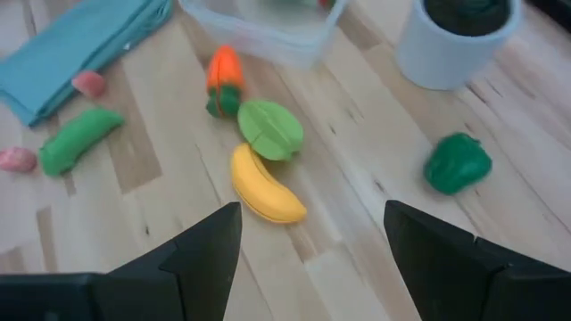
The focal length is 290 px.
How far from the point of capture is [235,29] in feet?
0.96

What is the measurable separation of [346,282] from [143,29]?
384mm

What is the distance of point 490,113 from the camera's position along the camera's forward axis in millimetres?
310

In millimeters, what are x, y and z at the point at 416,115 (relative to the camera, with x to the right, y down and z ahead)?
(140, -51, 314)

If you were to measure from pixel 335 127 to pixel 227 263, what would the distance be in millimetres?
246

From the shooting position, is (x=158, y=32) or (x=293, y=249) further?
(x=158, y=32)

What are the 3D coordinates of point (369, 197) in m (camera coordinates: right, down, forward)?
(0.081, 0.035, 0.284)

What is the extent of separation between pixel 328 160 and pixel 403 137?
84 mm

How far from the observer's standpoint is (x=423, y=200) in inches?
11.02

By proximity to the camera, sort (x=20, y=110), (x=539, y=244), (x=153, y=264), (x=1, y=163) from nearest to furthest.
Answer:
(x=153, y=264) < (x=539, y=244) < (x=1, y=163) < (x=20, y=110)

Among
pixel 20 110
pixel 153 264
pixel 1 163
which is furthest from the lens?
pixel 20 110

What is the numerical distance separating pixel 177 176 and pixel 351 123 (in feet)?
0.63

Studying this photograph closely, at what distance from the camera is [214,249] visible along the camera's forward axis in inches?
3.01

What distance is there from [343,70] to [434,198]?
6.80 inches

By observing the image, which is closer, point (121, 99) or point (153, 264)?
point (153, 264)

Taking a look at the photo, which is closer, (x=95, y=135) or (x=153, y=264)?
(x=153, y=264)

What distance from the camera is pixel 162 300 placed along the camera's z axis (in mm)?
52

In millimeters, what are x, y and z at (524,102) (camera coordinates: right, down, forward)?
(257, -65, 312)

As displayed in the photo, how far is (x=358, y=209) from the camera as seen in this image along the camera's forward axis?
0.28 metres

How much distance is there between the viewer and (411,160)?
295 millimetres

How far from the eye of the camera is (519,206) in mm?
272

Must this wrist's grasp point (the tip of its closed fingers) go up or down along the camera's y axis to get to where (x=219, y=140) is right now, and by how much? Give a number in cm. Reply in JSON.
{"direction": "up", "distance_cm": 4.2}

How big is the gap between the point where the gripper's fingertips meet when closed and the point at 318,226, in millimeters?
174

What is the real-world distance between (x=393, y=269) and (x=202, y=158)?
216 mm

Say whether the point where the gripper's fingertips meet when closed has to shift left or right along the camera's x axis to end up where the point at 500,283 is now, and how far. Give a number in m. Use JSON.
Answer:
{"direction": "right", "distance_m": 0.031}

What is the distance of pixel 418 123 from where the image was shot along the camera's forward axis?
1.017 ft

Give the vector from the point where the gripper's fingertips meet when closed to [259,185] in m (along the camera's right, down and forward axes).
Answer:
(-0.036, 0.003, 0.154)
